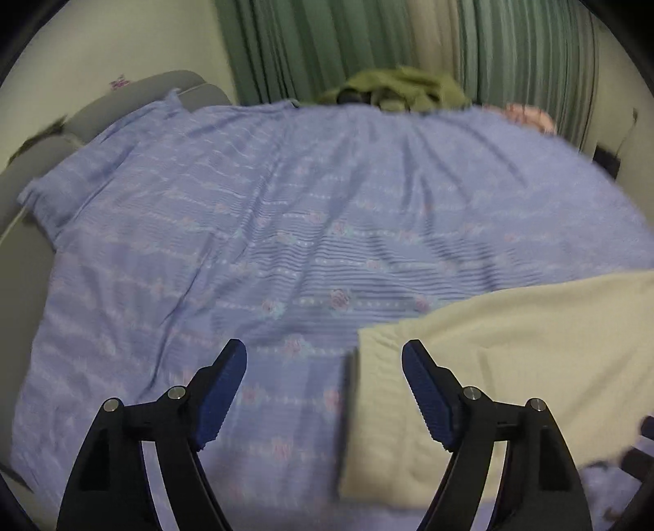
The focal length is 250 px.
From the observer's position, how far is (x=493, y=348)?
0.20 metres

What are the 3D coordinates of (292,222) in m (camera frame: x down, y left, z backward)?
(-0.078, 0.045, -0.349)

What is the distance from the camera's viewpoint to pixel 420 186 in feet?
1.21

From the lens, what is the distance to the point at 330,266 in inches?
11.30

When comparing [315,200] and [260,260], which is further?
[315,200]

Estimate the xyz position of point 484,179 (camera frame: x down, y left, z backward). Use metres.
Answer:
(-0.180, -0.296, -0.369)

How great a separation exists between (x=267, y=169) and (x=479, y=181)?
15.97 inches

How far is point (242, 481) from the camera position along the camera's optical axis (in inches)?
6.46

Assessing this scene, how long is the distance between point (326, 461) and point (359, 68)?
7.033 ft

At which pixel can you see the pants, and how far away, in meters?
(510,347), 0.190 meters

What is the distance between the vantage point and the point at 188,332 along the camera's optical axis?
260mm

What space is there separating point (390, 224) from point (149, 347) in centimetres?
35.1

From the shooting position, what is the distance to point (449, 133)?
53.7cm

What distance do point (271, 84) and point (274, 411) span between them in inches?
83.60

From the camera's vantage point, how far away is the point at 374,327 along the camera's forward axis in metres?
0.21

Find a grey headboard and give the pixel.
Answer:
(122,102)

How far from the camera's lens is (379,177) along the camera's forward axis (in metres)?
0.40

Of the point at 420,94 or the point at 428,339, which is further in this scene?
the point at 420,94

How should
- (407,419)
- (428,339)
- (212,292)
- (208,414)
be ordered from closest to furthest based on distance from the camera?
(208,414)
(407,419)
(428,339)
(212,292)
